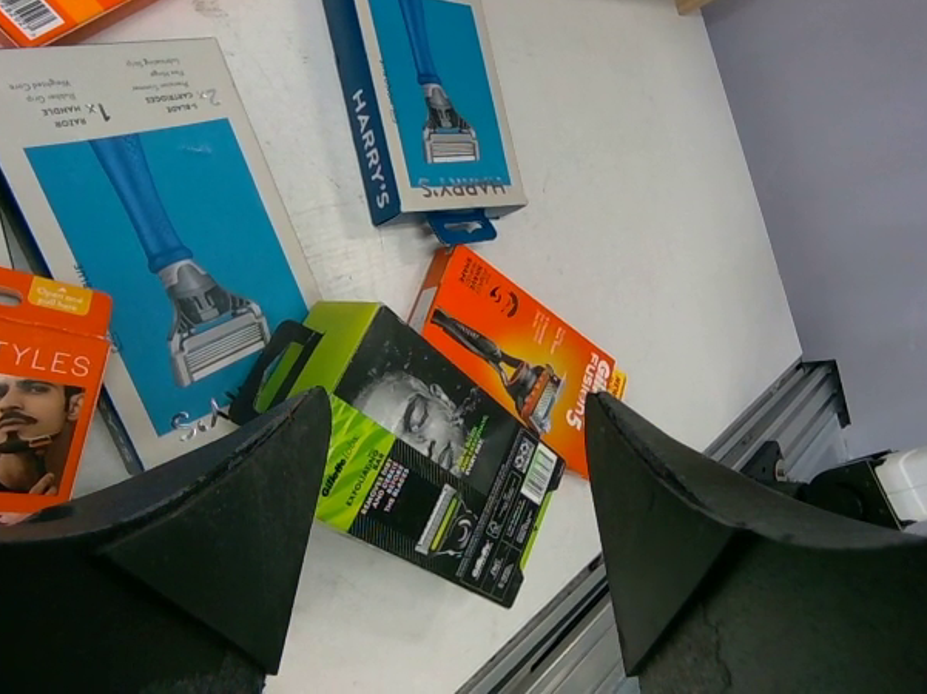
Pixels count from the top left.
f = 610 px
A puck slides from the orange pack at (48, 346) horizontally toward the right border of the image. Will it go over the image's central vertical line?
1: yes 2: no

1

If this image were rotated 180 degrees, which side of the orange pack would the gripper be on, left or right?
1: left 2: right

1

